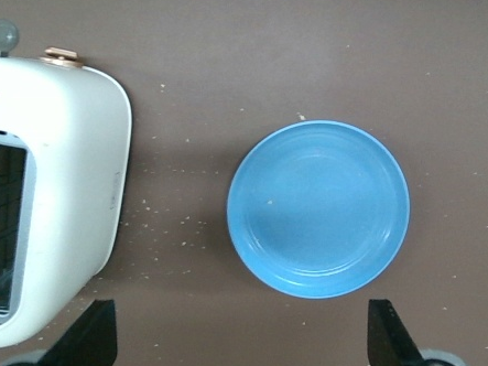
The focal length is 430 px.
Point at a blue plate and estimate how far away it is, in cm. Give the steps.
Location: (317, 208)
Endpoints: (227, 209), (409, 209)
Size in the image = 409 - 227 = 182 px
Real size ≈ 19.7 cm
Depth = focal length · real size / size in the image = 430 · 19.7 / 182 = 46.5 cm
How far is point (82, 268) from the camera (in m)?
0.377
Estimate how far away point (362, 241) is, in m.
0.487
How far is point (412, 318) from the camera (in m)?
0.513
